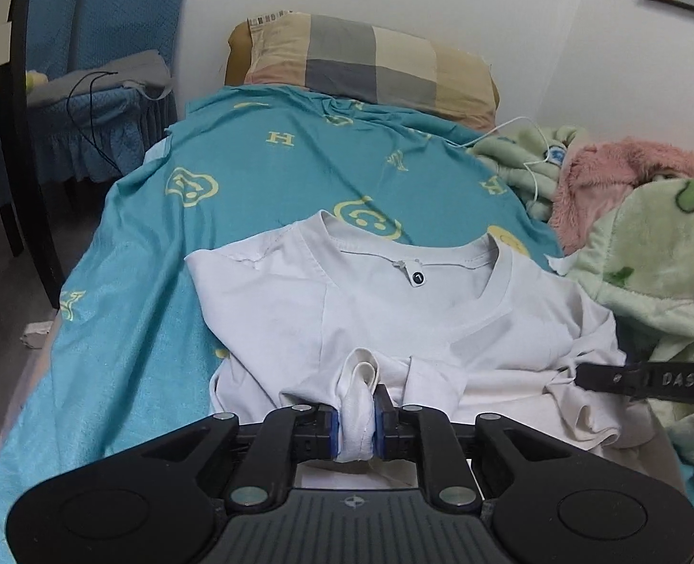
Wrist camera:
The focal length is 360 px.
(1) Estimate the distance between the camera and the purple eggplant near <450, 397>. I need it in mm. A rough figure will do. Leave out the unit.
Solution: not in this picture
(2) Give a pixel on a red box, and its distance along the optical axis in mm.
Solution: no red box visible
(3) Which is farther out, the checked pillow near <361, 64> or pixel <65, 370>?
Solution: checked pillow near <361, 64>
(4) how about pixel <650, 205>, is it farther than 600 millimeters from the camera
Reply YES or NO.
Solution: NO
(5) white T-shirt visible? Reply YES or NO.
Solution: YES
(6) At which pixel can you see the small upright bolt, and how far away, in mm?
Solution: not visible
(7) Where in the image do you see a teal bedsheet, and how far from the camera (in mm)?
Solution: <279, 174>, 405 millimeters
